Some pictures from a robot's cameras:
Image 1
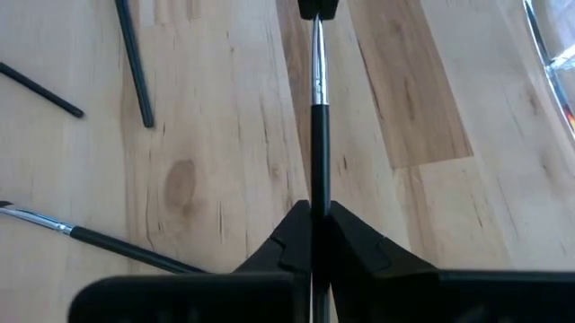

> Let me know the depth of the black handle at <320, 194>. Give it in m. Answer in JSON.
{"result_m": 0.099}
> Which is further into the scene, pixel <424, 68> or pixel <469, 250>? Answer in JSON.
{"result": "pixel <424, 68>"}
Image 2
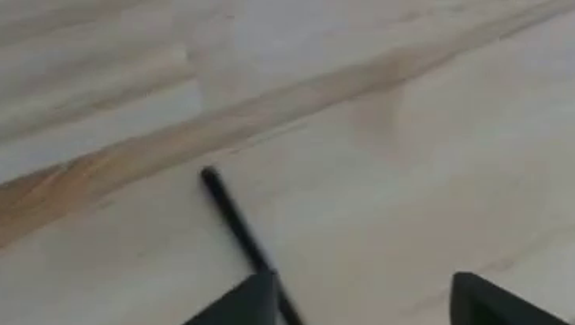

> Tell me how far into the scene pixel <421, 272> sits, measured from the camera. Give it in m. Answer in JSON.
{"result_m": 0.179}
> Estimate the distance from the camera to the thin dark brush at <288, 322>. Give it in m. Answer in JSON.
{"result_m": 0.164}
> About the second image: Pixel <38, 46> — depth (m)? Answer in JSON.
{"result_m": 0.130}
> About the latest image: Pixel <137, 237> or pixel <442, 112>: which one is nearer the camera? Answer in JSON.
{"result": "pixel <137, 237>"}
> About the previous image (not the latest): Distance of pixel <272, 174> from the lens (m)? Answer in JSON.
{"result_m": 0.152}
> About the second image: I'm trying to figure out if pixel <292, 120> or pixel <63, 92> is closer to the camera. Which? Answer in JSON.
{"result": "pixel <63, 92>"}
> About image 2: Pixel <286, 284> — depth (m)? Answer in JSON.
{"result_m": 0.161}
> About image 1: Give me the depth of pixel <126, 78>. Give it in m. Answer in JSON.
{"result_m": 0.173}
